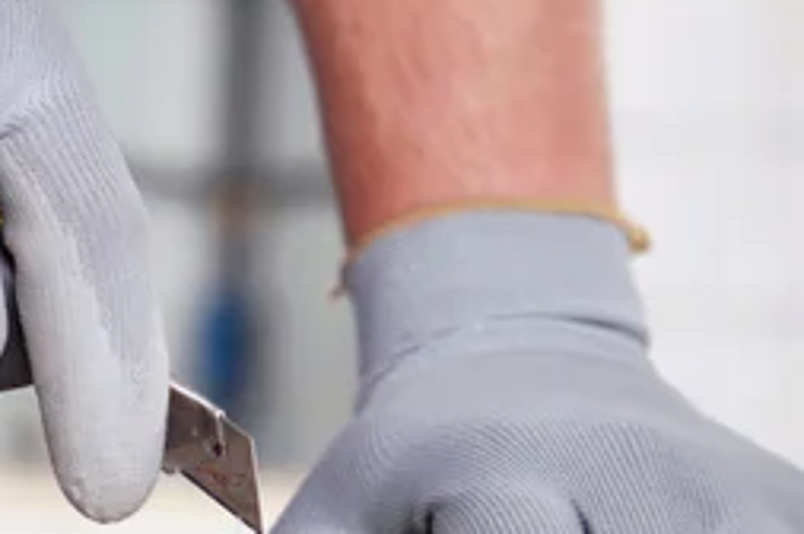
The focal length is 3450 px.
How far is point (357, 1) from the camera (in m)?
0.981
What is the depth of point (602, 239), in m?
0.945
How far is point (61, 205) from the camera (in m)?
0.773
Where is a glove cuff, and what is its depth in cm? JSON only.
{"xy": [487, 281], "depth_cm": 92.1}
